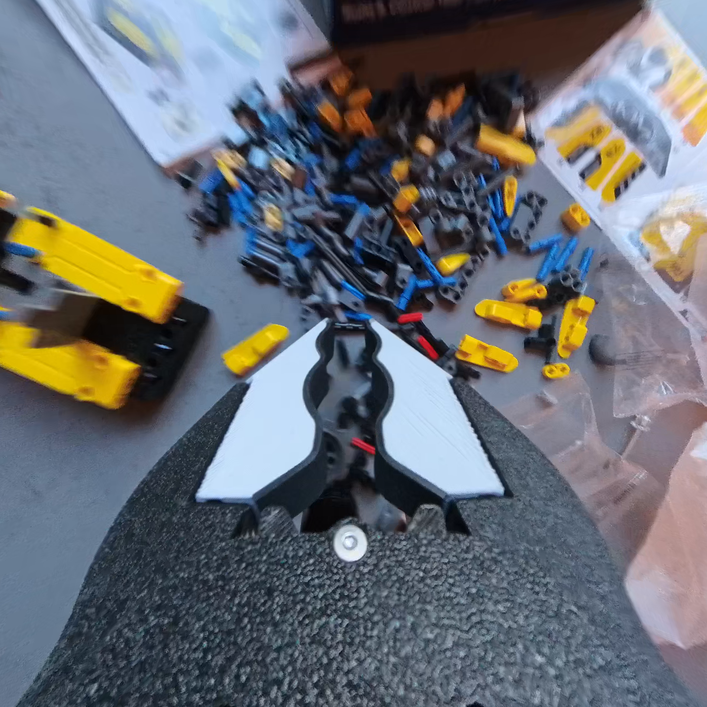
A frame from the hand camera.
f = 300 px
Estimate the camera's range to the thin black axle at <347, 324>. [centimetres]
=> 17.6
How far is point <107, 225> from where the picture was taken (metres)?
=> 0.171
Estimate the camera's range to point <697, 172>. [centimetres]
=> 19.7
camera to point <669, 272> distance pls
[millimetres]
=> 193
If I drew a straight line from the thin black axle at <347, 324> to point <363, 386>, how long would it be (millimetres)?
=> 38
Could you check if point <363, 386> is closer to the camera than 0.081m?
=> No.
